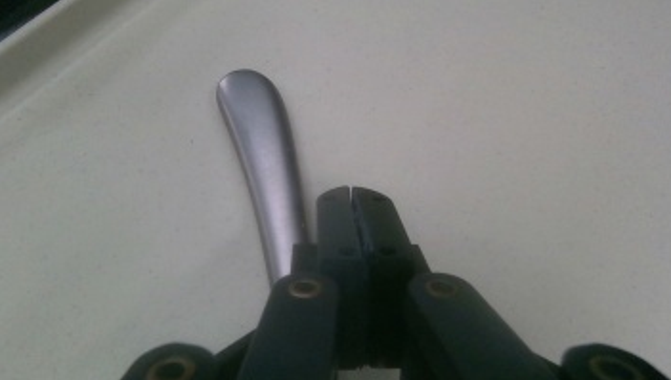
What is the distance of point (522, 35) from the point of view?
0.504 ft

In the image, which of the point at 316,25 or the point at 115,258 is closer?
the point at 115,258

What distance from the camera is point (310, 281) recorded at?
0.069m

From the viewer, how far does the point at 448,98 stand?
13.9 cm

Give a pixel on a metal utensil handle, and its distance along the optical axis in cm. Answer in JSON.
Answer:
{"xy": [262, 149], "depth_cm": 11.8}

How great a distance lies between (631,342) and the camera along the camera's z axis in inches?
4.56

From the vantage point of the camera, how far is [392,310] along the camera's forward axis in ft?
0.248

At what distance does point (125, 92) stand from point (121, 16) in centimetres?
2.8

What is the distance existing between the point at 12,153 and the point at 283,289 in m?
0.096

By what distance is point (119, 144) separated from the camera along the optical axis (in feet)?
0.381

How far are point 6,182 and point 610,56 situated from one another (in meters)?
0.200

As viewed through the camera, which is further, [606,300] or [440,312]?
[606,300]

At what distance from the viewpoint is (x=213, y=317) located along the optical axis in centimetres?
10.3

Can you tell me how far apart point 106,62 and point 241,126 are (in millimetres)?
49

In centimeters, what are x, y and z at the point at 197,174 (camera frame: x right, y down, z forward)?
(-3.9, -0.4, 11.6)

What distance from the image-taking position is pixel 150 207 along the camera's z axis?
111 millimetres

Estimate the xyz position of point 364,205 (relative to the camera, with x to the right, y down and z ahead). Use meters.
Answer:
(0.006, 0.003, 0.092)

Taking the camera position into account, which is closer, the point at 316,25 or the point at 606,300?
the point at 606,300
